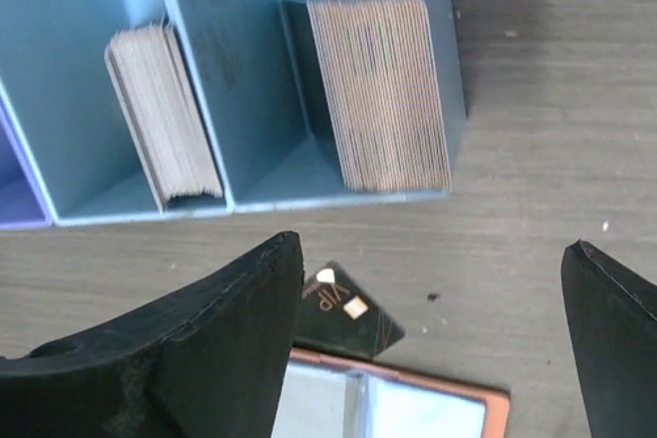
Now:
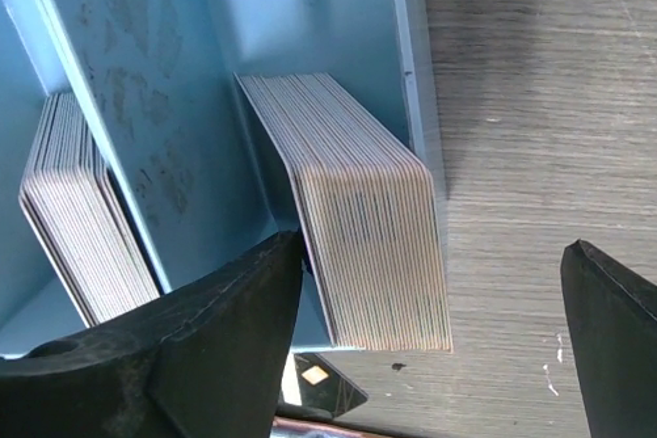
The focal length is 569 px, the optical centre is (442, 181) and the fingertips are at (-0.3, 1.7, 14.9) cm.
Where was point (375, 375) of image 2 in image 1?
[412, 307]
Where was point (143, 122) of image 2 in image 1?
out of view
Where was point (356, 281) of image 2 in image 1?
[365, 122]
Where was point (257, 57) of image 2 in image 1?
out of view
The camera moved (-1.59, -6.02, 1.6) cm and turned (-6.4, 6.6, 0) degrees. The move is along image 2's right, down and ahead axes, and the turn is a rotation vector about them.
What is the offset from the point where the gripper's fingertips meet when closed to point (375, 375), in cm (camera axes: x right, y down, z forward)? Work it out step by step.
Same point in image 1: (412, 307)
Lens distortion: small
Corrected for the turn = (412, 307) rotated by (6.4, -6.6, 0) degrees = (347, 243)
Parallax in y = 243 - 375 = -132 px
Pixels from centre = 243 - 181 = 62 px
Depth = (focal length * move down - pixels from centre * move ahead) / parallax = (569 * (-6.02) - 62 * 1.6) / (-132) = (-3425.38 - 99.2) / (-132) = -3524.58 / (-132) = 26.7 cm
Right of the camera = (x - centre x) * depth / focal length = (375 - 442) * 26.7 / 569 = -3.1 cm
Down from the camera = (y - centre y) * depth / focal length = (375 - 181) * 26.7 / 569 = 9.1 cm
Offset = (right, down, depth) - fingertips = (-3.1, 9.1, 26.7) - (-0.3, 1.7, 14.9) = (-2.8, 7.4, 11.8) cm
Would the fingertips close on that exact spot? no
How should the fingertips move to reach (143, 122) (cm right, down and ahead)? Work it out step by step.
Same point in image 1: out of view, so can't triangulate
Depth by eye ≈ 13.8 cm
Right of the camera = (x - centre x) * depth / focal length = (143 - 442) * 13.8 / 569 = -7.3 cm
Down from the camera = (y - centre y) * depth / focal length = (122 - 181) * 13.8 / 569 = -1.4 cm
Offset = (right, down, depth) - fingertips = (-7.3, -1.4, 13.8) - (-0.3, 1.7, 14.9) = (-7.0, -3.1, -1.1) cm
Would the fingertips close on that exact spot? no
